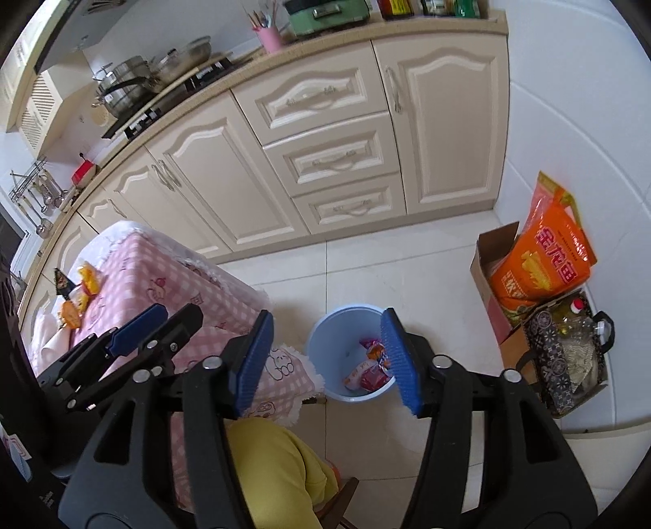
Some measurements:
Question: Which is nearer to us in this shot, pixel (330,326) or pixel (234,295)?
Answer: That would be pixel (234,295).

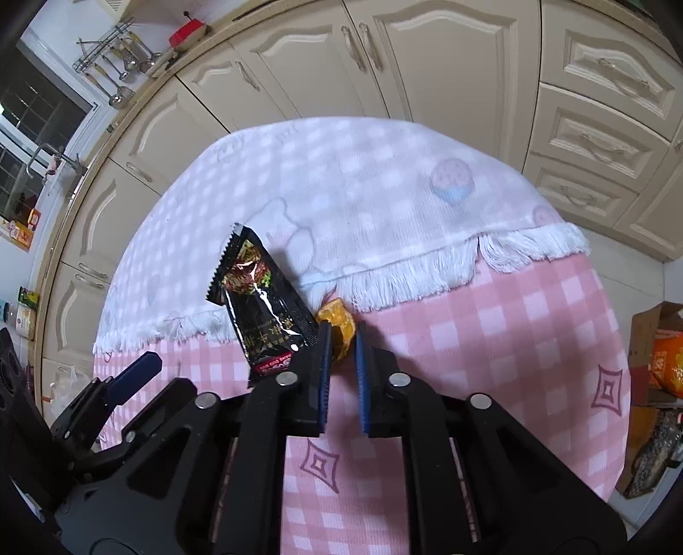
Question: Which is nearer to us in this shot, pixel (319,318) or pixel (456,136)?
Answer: That would be pixel (319,318).

